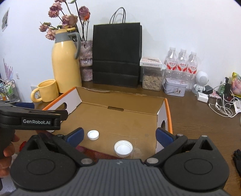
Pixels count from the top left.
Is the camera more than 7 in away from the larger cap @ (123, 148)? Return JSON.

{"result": true}

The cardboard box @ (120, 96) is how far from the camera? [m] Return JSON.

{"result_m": 0.369}

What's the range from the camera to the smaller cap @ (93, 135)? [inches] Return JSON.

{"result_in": 10.9}

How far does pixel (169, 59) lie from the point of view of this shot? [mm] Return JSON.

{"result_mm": 519}

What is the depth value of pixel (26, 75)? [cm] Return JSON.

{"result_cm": 97.5}

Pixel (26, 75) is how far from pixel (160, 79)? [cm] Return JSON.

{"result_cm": 140.9}

